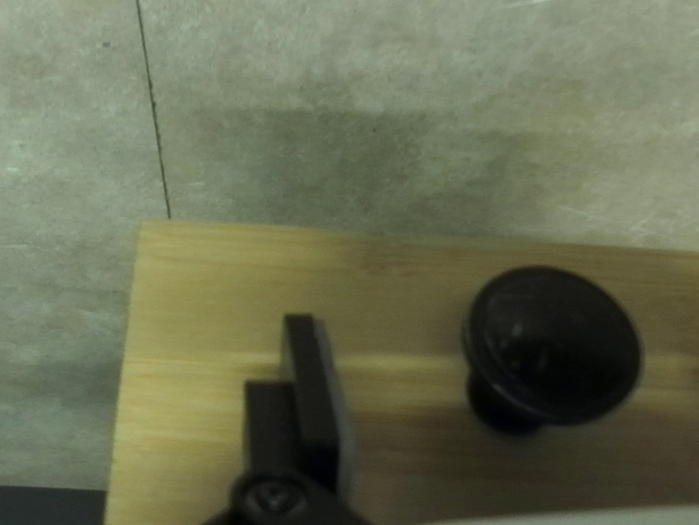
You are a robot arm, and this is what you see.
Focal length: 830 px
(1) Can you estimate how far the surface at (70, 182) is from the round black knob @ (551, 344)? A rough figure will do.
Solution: 20 cm.
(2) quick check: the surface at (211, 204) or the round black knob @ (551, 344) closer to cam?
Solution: The round black knob @ (551, 344).
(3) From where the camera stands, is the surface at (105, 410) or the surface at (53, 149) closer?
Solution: The surface at (53, 149).
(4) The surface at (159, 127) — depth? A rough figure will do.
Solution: 28 cm.
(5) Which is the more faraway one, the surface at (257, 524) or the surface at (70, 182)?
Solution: The surface at (70, 182).
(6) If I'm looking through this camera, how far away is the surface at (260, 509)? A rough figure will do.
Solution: 10 cm.
